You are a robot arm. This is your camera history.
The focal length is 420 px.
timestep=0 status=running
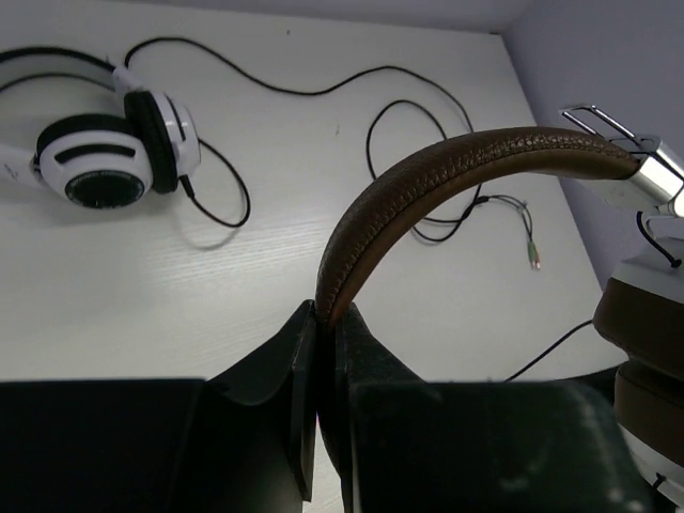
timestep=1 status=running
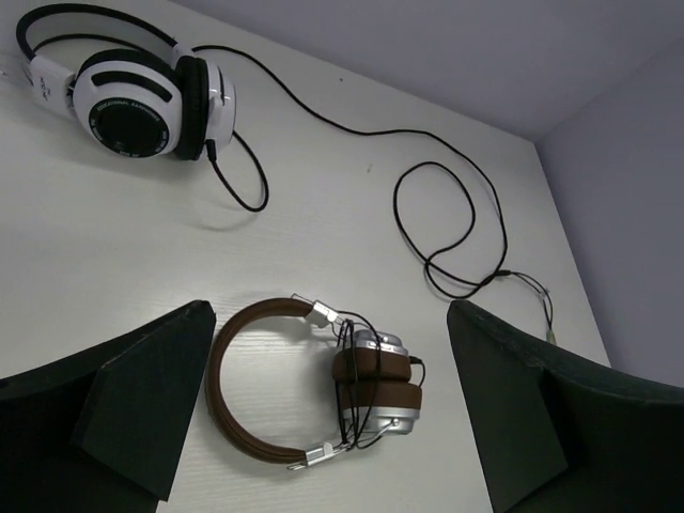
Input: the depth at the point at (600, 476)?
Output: ~63 millimetres
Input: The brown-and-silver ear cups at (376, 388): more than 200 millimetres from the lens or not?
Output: yes
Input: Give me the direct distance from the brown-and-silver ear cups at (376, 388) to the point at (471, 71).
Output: ~578 millimetres
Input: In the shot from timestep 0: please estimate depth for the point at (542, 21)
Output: ~775 millimetres
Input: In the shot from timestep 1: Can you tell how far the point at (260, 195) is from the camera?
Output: ~485 millimetres
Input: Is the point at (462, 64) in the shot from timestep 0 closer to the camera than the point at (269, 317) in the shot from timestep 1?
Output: no
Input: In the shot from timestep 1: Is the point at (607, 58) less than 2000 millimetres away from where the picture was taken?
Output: yes
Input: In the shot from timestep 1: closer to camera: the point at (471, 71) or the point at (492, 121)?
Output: the point at (471, 71)
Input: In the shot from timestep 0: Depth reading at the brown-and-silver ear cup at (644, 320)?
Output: ~151 millimetres
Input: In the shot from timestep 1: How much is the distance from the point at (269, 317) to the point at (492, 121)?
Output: ~636 millimetres
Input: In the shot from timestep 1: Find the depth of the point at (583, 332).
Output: ~702 millimetres
